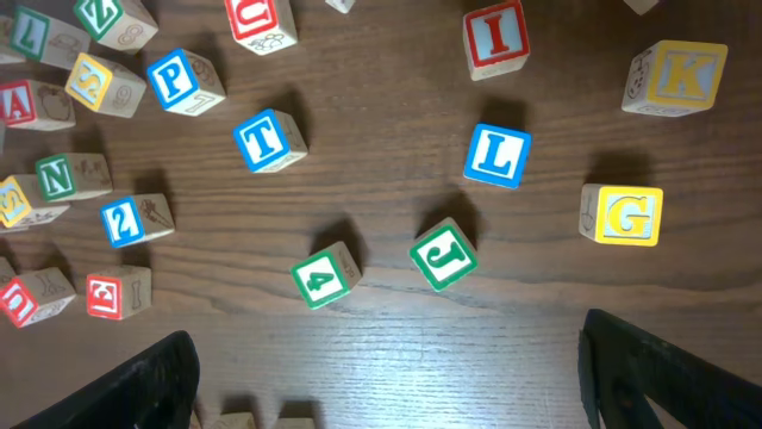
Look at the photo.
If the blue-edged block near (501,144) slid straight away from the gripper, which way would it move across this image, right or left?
right
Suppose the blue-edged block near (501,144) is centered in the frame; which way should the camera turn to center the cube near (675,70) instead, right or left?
right
